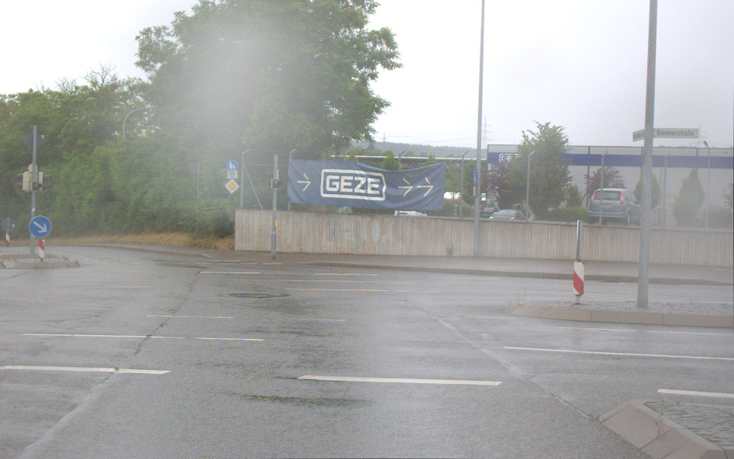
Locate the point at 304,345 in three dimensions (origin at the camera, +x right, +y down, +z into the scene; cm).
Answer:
(-67, 134, 1464)

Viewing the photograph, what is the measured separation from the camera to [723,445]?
7.86 meters

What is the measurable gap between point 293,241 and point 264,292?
836 inches

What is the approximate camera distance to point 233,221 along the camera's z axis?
53.3m

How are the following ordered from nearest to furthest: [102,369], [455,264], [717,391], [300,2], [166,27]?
[717,391] → [102,369] → [455,264] → [300,2] → [166,27]

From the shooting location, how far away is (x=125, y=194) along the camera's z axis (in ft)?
261

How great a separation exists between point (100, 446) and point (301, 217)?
3679cm

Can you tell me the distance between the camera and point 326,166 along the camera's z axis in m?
44.5

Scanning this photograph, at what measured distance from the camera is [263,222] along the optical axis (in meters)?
46.4

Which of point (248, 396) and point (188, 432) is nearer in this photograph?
point (188, 432)

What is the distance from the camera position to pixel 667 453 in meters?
7.91

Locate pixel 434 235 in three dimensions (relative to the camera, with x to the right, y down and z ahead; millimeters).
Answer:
(2178, 344, 41082)

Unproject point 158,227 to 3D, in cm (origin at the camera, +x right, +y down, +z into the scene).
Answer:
(-1091, 14, 6946)

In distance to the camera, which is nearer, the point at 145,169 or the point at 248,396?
the point at 248,396

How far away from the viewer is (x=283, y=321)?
59.3 ft

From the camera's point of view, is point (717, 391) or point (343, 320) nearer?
point (717, 391)

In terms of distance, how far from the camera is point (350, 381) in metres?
11.8

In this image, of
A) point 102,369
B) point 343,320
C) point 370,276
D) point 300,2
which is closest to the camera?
point 102,369

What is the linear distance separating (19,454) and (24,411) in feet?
6.03

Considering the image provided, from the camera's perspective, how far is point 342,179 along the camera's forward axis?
4396cm

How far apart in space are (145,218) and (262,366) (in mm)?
60239

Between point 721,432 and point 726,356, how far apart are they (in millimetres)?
6737

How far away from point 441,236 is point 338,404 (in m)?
30.9
